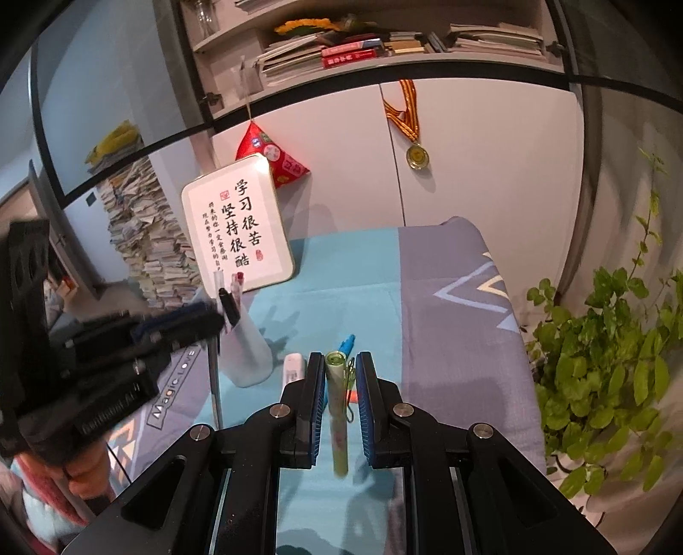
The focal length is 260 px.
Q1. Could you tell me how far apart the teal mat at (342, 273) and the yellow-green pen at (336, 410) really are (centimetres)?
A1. 33.8 centimetres

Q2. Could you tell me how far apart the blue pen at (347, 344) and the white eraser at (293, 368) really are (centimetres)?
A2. 7.3 centimetres

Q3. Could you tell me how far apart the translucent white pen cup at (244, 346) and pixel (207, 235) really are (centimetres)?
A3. 28.0 centimetres

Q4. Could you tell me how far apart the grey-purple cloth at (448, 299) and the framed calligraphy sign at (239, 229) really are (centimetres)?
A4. 37.4 centimetres

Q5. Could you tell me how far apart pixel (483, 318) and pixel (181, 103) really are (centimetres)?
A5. 89.6 centimetres

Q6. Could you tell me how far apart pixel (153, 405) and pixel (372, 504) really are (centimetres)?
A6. 34.4 centimetres

